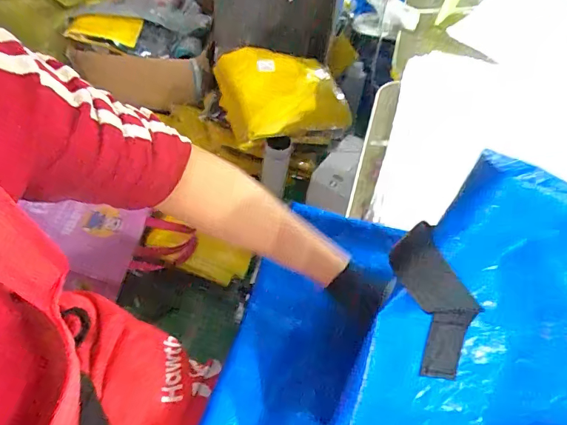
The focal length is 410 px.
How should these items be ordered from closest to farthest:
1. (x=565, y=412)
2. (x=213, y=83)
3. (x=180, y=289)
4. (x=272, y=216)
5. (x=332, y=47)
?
(x=565, y=412) < (x=272, y=216) < (x=180, y=289) < (x=213, y=83) < (x=332, y=47)

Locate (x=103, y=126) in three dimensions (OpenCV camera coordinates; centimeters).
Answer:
(-12.7, -6.0, 29.3)

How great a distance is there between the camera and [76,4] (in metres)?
1.173

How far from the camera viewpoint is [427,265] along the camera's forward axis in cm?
27.2

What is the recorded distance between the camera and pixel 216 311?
89.5 cm

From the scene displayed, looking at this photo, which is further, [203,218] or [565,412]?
[203,218]

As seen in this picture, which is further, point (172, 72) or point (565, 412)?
point (172, 72)

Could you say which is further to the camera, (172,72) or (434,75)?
(172,72)

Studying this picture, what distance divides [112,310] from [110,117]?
0.885ft

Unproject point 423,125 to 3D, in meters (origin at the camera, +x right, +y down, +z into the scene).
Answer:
(0.373, -0.231, 1.102)

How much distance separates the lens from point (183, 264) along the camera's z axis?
0.918 metres

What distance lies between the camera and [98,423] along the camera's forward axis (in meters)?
0.421

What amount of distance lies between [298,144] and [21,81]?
2.701 feet

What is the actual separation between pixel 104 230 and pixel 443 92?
845 millimetres

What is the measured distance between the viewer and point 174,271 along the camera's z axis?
36.00 inches

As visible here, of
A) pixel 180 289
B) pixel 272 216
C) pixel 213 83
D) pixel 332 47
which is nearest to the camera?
pixel 272 216

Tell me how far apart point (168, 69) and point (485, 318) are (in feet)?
3.330

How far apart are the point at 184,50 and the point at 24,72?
105.0cm

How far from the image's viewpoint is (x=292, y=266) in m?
0.437

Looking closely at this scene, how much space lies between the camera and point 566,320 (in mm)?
308

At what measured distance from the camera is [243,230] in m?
0.427

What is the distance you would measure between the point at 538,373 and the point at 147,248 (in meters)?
0.787

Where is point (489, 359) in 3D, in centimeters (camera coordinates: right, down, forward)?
(15.5, 11.0, 31.1)
